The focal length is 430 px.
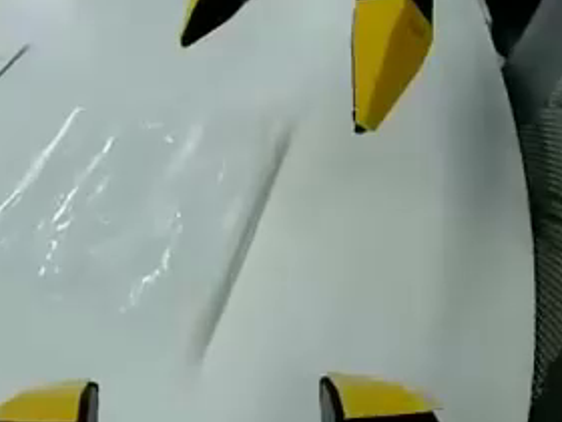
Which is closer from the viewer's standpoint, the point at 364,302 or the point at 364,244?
the point at 364,302

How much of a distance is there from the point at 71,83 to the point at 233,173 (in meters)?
0.246

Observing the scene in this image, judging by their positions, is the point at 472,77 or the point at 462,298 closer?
the point at 462,298

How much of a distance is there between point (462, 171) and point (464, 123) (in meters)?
0.043

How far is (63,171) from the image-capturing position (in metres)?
0.296

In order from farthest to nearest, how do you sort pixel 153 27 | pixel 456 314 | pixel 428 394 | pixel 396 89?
pixel 153 27, pixel 456 314, pixel 428 394, pixel 396 89

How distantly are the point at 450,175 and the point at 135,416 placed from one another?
0.213m

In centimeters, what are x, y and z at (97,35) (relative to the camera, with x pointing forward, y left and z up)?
(45.3, 21.9, 21.6)

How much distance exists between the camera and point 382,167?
0.818 feet

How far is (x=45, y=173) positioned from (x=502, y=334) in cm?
33.0

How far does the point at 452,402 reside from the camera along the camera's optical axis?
0.162m

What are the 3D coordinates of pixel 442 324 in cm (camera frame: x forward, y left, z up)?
(18.6, -7.8, -5.3)

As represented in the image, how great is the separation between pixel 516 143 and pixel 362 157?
0.106m

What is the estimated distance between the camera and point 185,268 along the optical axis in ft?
0.745

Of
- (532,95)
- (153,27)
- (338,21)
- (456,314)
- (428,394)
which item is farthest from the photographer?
(153,27)

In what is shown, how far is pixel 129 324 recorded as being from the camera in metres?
0.209

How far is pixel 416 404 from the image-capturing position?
0.095m

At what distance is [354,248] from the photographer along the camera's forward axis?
0.220 meters

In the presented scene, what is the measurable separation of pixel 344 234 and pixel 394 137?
0.080m

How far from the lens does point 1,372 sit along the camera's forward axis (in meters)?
0.195

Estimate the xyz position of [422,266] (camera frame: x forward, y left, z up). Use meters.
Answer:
(0.206, -0.072, -0.028)

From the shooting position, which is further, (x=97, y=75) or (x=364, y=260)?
(x=97, y=75)

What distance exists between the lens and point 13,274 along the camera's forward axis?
240 mm
